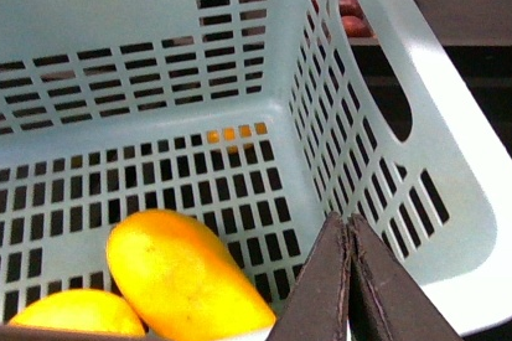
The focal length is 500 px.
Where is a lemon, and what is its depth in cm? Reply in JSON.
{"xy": [172, 268], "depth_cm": 28.8}
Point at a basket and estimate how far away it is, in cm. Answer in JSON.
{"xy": [136, 48], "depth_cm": 38.4}
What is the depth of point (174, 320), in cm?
27.8
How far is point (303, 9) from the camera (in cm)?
36.0
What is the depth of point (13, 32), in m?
0.329
